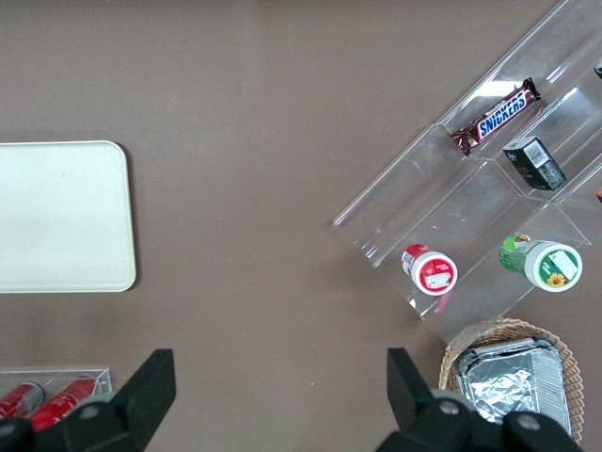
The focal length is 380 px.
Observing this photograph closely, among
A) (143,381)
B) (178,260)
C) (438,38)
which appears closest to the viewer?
(143,381)

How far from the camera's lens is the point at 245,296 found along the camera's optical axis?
63.1cm

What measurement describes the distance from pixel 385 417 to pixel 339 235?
1.152ft

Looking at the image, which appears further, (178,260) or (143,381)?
(178,260)

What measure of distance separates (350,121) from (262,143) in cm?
14.2

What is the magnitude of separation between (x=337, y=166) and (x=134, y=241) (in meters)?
0.36

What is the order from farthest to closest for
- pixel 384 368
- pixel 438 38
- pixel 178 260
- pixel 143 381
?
pixel 384 368 → pixel 178 260 → pixel 438 38 → pixel 143 381

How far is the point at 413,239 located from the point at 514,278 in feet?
0.51

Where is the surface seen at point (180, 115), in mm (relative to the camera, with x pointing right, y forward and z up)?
(-200, 592, 171)

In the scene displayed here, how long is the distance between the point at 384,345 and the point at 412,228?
21.9cm

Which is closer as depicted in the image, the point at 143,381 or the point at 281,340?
the point at 143,381

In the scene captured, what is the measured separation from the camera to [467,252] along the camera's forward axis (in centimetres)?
60.8

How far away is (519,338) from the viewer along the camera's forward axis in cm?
58.6

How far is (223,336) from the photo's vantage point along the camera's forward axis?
64.4cm

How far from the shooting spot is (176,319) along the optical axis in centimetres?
64.1

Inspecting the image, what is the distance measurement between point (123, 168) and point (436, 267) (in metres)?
0.50

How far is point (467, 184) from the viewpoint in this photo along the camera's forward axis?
0.59m

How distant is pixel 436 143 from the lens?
0.58m

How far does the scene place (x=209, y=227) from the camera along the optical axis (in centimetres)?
61.6

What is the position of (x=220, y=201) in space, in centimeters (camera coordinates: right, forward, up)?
(-14.1, 60.9, 3.6)

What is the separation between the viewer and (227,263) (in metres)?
0.62

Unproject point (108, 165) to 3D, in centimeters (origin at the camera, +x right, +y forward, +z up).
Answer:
(-31.9, 60.4, 9.3)
